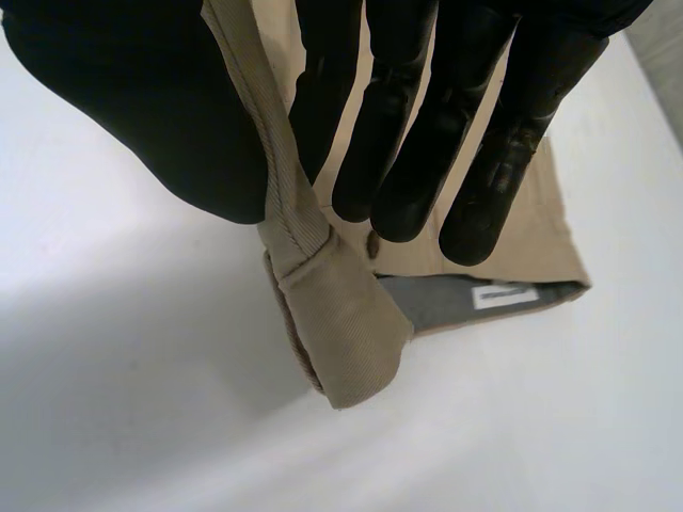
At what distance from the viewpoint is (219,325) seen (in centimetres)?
24.1

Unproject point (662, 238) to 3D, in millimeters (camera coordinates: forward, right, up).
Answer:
(536, 418, 18)

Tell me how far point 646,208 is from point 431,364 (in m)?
0.431

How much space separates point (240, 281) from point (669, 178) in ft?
2.139

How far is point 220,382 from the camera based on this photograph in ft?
0.767

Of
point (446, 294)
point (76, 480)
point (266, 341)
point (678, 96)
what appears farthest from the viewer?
point (678, 96)

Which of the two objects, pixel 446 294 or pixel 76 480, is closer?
pixel 76 480

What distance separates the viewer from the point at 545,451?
1.074 ft

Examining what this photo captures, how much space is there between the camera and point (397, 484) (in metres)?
0.266

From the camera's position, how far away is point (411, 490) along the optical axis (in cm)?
26.9

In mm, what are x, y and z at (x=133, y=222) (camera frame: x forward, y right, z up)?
(236, -115, 17)

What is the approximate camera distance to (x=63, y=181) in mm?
227

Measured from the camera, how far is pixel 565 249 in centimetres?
41.6

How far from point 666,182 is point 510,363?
1.506ft

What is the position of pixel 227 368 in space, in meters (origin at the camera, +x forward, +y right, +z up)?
(0.237, -0.062, -0.066)

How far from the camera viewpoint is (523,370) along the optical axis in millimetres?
339

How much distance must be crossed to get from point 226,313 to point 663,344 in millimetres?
478

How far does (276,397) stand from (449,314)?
0.149m

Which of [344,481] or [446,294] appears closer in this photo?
[344,481]

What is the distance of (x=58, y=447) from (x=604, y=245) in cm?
51.4

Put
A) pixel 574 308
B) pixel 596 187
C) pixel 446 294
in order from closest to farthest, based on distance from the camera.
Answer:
1. pixel 446 294
2. pixel 574 308
3. pixel 596 187

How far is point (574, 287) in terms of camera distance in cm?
40.3

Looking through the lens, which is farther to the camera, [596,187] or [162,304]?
[596,187]
